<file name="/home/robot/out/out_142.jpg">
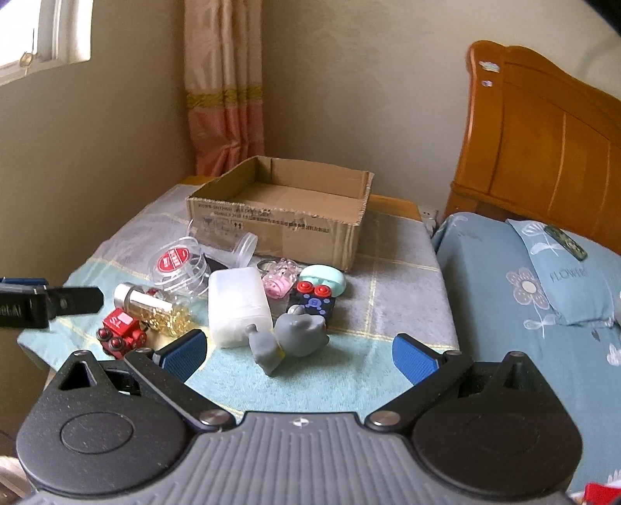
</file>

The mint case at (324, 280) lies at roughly 35.6cm from the camera.
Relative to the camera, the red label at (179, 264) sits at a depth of 32.3cm.
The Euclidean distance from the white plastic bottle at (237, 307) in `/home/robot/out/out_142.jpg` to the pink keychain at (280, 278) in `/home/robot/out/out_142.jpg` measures 8.1cm.
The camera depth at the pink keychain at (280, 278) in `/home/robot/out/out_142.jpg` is 34.9cm.
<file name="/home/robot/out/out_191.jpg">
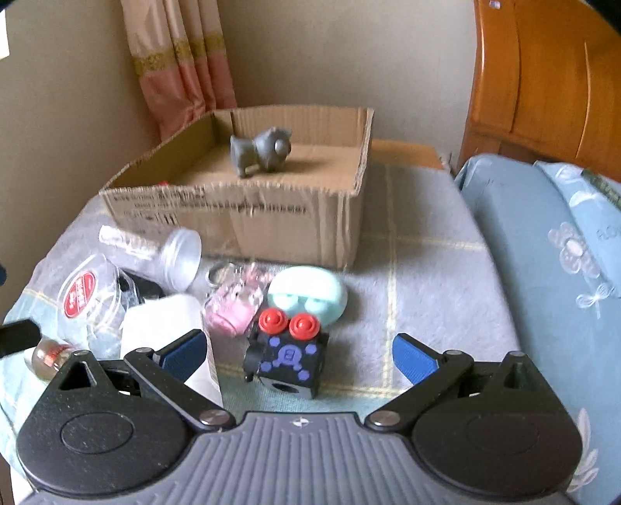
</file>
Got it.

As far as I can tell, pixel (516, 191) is 49.7cm from the camera.
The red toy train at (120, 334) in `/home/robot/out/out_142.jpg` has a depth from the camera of 25.6cm.
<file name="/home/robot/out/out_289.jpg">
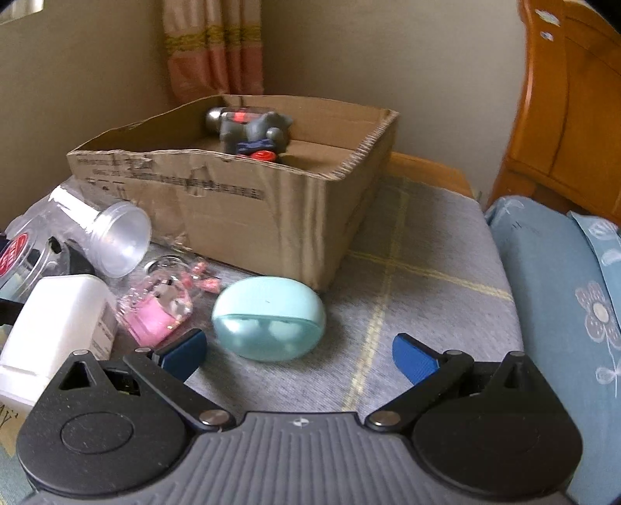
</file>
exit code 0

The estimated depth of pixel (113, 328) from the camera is 13.8cm.
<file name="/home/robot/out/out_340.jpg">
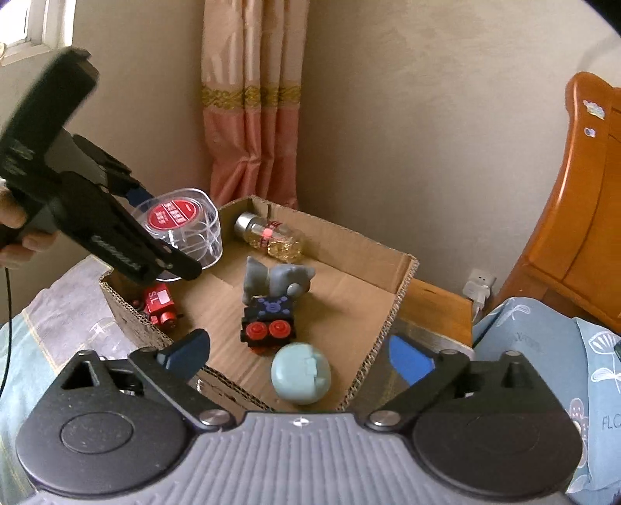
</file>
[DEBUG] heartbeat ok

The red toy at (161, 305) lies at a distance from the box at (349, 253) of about 23.5cm.
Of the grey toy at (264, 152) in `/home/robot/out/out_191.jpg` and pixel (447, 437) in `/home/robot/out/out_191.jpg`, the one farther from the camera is the grey toy at (264, 152) in `/home/robot/out/out_191.jpg`.
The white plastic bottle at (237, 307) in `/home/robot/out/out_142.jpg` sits 28.3cm from the camera.
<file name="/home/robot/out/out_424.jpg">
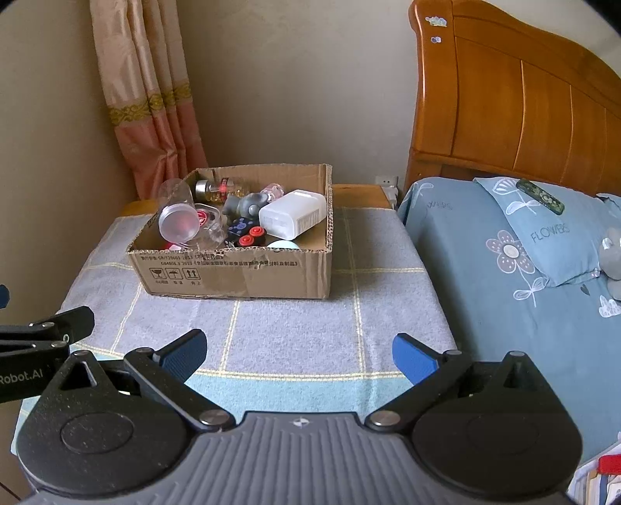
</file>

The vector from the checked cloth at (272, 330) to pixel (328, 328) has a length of 6.5cm.
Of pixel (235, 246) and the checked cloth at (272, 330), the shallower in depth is the checked cloth at (272, 330).
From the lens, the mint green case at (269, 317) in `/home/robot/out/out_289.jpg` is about 13.6cm away.
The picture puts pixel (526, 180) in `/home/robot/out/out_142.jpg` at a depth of 69.3cm.
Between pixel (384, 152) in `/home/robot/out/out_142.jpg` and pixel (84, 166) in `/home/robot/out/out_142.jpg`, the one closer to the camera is pixel (84, 166) in `/home/robot/out/out_142.jpg`.
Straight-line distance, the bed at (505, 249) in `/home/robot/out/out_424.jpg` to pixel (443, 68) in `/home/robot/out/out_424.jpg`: 53.4cm.
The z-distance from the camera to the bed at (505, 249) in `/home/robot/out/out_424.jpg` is 56.6cm.
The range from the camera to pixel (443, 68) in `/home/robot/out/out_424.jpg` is 60.9cm.
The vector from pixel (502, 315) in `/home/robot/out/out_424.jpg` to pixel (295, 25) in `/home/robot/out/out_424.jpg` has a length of 97.9cm.
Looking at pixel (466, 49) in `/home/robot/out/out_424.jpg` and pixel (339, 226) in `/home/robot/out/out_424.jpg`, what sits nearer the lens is pixel (339, 226) in `/home/robot/out/out_424.jpg`.
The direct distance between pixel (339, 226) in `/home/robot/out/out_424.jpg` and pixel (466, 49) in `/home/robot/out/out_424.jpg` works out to 72.7cm.
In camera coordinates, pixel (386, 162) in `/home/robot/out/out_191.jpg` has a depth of 38.2cm.
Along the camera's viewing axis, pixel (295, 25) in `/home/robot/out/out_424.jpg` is 68.9cm out.
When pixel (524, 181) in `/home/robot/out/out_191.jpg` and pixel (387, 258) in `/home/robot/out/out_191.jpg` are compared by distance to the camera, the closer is pixel (387, 258) in `/home/robot/out/out_191.jpg`.
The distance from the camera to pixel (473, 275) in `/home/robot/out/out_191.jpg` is 23.2cm.
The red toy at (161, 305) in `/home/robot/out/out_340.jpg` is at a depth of 26.9cm.
